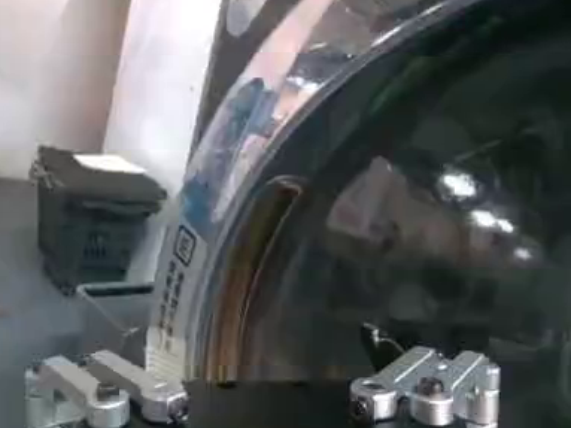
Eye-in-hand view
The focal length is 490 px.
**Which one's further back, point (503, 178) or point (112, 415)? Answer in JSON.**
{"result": "point (503, 178)"}

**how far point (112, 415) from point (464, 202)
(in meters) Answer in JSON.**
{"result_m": 0.27}

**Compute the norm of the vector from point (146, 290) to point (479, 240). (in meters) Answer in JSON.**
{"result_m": 1.03}

